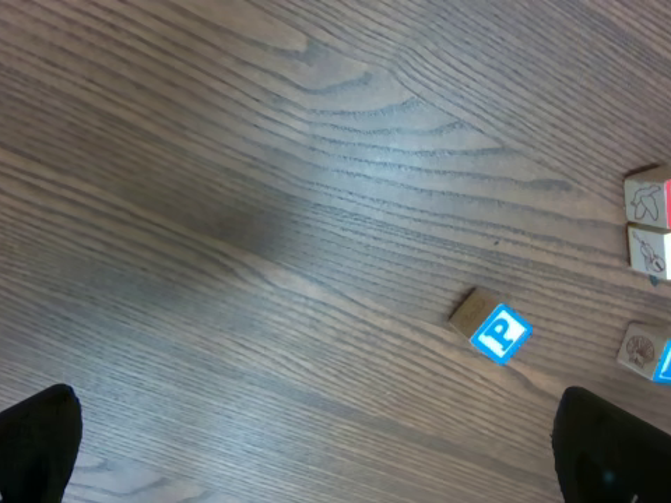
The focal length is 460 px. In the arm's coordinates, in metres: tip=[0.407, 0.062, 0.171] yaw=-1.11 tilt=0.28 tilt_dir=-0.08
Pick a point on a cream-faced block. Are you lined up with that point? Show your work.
Cream-faced block: at (667, 252)
Where the gripper would land: (265, 244)
Gap right in the image ~ 0.243 m
Gap up in the image ~ -0.003 m
Image right, in the arm's axes = (cos(yaw), sin(yaw)) = (cos(-1.11), sin(-1.11)) = (0.445, -0.896)
Image up, in the arm's axes = (-sin(yaw), cos(yaw)) = (0.896, 0.445)
Move = gap right * image right + gap up * image up = 0.243 * (0.445, -0.896) + (-0.003) * (0.896, 0.445) = (0.105, -0.219) m
New position = tip + move = (0.407, 0.062) + (0.105, -0.219) = (0.512, -0.157) m
Distance to move = sqrt(0.105**2 + (-0.219)**2) = 0.243 m
Lined up (within 0.02 m)? 0.243 >= 0.02, so no
